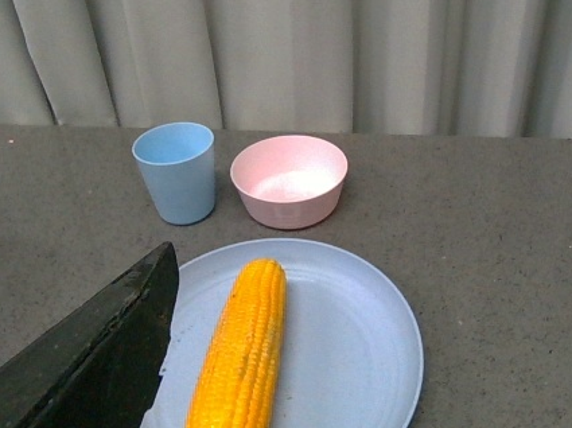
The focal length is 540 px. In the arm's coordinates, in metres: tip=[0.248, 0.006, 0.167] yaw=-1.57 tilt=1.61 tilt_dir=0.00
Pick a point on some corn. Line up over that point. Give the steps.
Corn: pixel (240, 358)
Spot straight below the gripper: below the image
Gap right in the image ≈ -0.082 m
Gap up in the image ≈ 0.161 m
Image right, in the arm's axes = (cos(yaw), sin(yaw)) = (cos(-1.57), sin(-1.57)) = (0.001, -1.000)
Image up, in the arm's axes = (-sin(yaw), cos(yaw)) = (1.000, 0.001)
Move = gap right × image right + gap up × image up = -0.082 × (0.001, -1.000) + 0.161 × (1.000, 0.001) = (0.161, 0.082) m
New position = tip + move = (0.248, 0.006) + (0.161, 0.082) = (0.409, 0.088) m
Distance to move = √(0.161² + 0.082²) = 0.181 m
Lined up to begin with (within 0.02 m)? 0.181 ≥ 0.02, so no
